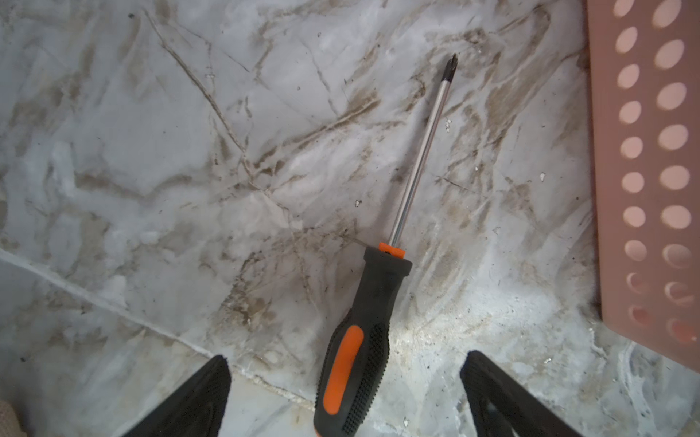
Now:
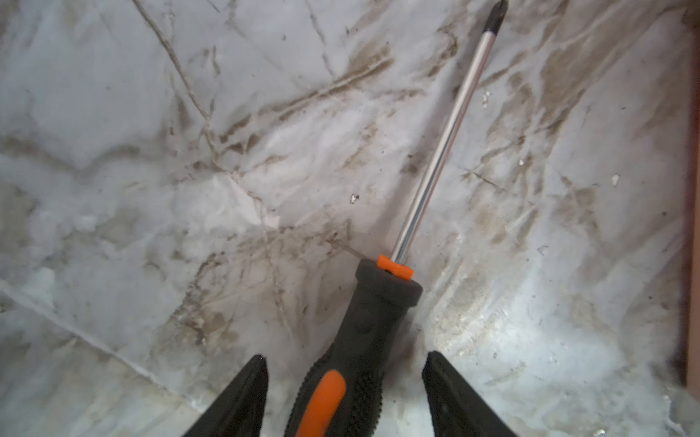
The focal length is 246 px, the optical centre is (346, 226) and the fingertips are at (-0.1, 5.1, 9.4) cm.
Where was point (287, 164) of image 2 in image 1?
[306, 181]
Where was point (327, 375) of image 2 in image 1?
[349, 329]
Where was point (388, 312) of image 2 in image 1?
[390, 280]
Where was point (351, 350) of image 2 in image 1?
[366, 309]
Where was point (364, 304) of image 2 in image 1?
[372, 277]
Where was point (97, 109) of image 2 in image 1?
[157, 149]
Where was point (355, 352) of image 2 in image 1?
[369, 310]
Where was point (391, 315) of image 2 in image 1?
[391, 282]
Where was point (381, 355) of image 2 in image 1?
[387, 312]
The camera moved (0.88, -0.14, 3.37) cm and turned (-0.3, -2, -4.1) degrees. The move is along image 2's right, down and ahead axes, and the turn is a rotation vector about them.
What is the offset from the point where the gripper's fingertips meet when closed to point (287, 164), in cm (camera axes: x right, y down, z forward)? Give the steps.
Match in image 1: (306, 181)
Lens distortion: small
Corrected for the turn = (306, 181) rotated by (0.3, 2, 4.1) degrees = (318, 177)
Parallax in x = 318 − 287 = 31 px
Pixels from centre = 318 − 346 = -28 px
Depth = (focal length × move right − pixels from centre × move ahead) / parallax = (246 × 0.88 − (-28) × 3.37) / 31 = (216.48 − (-94.36)) / 31 = 310.84 / 31 = 10.0 cm
Right of the camera ≈ -2.4 cm
Down from the camera ≈ -2.3 cm
Offset = (right, down, depth) − fingertips = (-2.4, -2.3, 10.0) − (-0.1, 5.1, 9.4) = (-2.3, -7.4, 0.6) cm
Between the fingers? no
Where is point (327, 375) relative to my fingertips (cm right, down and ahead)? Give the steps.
Match in image 1: (349, 329)
Lens distortion: small
Corrected for the turn = (349, 329) rotated by (0.3, 2, 4.1) degrees = (350, 328)
Parallax in y = 328 − 375 = -47 px
Pixels from centre = 328 − 226 = 102 px
Depth = (focal length × move down − pixels from centre × move ahead) / parallax = (246 × (-0.14) − 102 × 3.37) / (-47) = (-34.44 − 343.74) / (-47) = -378.18 / (-47) = 8.0 cm
Right of the camera ≈ -0.6 cm
Down from the camera ≈ 4.6 cm
Offset = (right, down, depth) − fingertips = (-0.6, 4.6, 8.0) − (-0.1, 5.1, 9.4) = (-0.5, -0.5, -1.4) cm
Between the fingers? maybe
